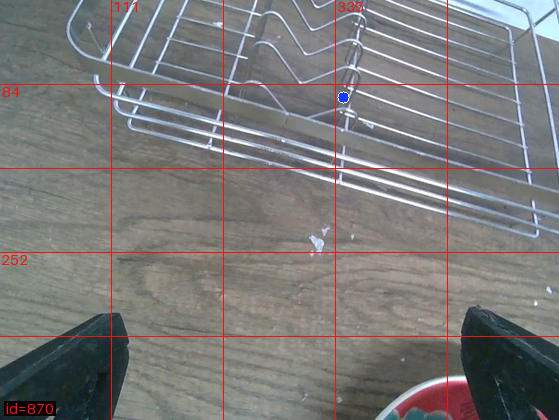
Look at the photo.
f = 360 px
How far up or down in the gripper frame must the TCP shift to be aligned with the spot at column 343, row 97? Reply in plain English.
About 12 millimetres up.

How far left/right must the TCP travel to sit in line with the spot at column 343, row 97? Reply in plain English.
Roughly 53 millimetres to the right for the spot at column 343, row 97.

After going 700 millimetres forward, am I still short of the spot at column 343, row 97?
Nope

